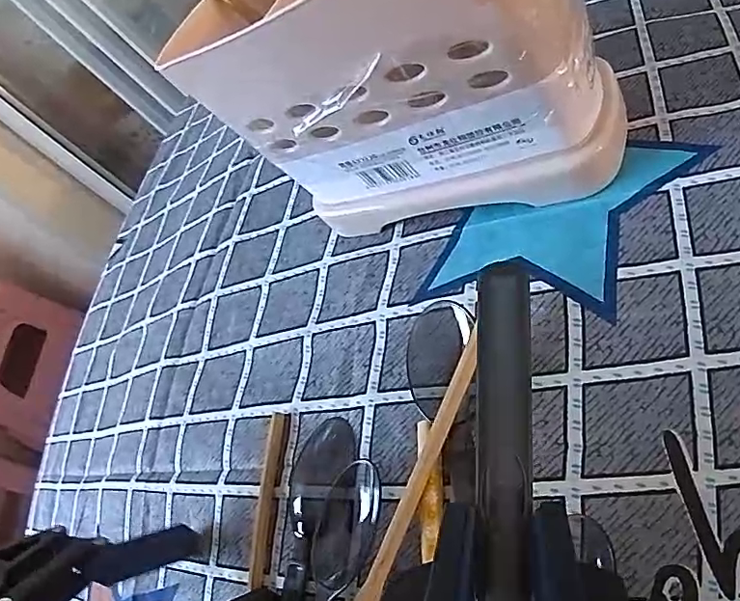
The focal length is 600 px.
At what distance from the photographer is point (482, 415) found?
0.431 feet

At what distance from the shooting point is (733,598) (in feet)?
0.42

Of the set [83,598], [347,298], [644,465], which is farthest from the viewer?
[83,598]

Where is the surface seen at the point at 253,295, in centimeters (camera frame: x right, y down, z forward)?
(-6.6, -0.4, 33.4)

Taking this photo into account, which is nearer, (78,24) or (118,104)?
(78,24)

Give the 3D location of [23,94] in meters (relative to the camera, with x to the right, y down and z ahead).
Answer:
(-0.648, -0.385, 0.904)

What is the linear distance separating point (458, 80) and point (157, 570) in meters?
0.27

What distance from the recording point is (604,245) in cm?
21.2

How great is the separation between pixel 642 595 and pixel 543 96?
0.17 m

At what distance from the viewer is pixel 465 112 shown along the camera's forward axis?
0.690 ft

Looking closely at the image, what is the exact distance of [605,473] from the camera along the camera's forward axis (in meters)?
0.17

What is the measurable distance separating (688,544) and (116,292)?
0.46 metres

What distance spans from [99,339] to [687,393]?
0.43 m

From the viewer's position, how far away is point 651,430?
168mm

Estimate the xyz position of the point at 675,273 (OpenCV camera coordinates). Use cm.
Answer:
(10.6, -1.2, 18.8)

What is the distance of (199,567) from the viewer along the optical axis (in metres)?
0.26

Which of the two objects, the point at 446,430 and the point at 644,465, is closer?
the point at 644,465

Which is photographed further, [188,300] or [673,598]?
[188,300]

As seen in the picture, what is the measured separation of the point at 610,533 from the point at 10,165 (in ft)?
3.91

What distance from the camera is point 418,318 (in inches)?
9.77

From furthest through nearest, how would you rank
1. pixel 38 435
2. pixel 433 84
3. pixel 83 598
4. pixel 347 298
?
pixel 38 435 → pixel 83 598 → pixel 347 298 → pixel 433 84

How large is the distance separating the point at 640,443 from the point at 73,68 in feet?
3.51

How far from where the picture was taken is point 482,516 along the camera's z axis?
0.12 m
